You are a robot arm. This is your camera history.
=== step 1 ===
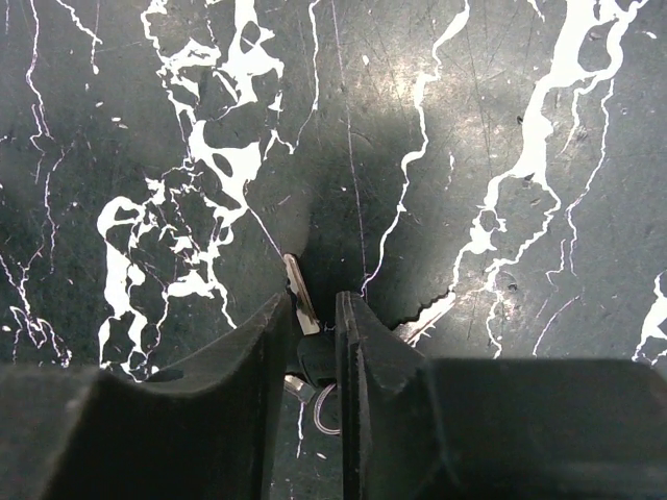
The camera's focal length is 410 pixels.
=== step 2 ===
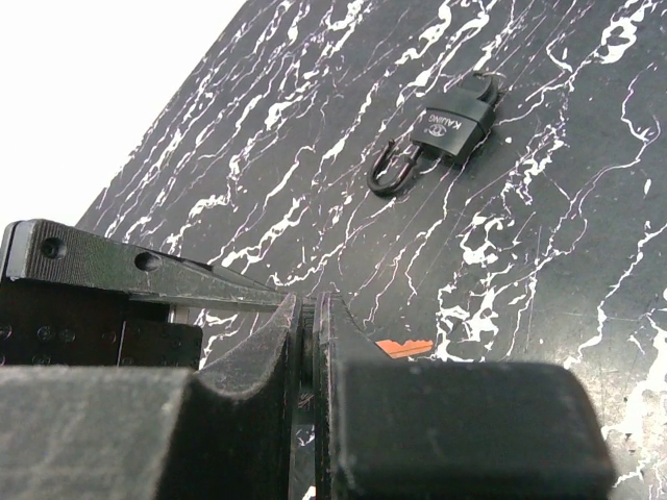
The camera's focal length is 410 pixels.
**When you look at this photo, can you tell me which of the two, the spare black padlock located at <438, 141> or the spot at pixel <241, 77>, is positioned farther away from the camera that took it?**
The spot at pixel <241, 77>.

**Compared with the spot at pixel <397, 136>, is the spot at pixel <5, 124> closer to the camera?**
No.

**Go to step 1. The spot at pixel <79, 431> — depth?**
Approximately 1.2 in.

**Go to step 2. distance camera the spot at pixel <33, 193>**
Approximately 24.5 in.

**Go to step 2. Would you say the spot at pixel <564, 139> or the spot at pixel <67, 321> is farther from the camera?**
The spot at pixel <564, 139>.

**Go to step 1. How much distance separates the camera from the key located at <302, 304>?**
Approximately 6.1 in.

